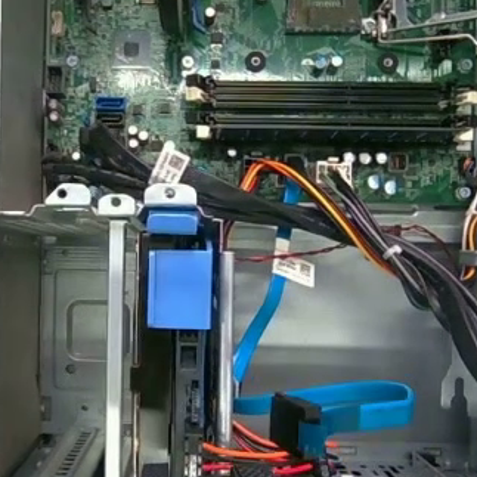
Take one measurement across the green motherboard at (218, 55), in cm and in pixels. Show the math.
Real size: about 24.4 cm
Edge pixels: (49, 55), (474, 55)
Size in pixels = 474 - 49 = 425 px
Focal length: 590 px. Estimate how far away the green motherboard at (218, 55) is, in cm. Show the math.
Distance from the camera = focal length * real size / size in pixels = 590 * 24.4 / 425 = 33.9 cm
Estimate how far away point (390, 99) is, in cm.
32.4
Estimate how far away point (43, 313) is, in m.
0.348
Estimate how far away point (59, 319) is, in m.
0.348
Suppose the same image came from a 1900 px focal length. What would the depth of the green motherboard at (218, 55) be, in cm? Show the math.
Distance from the camera = focal length * real size / size in pixels = 1900 * 24.4 / 425 = 109.1 cm
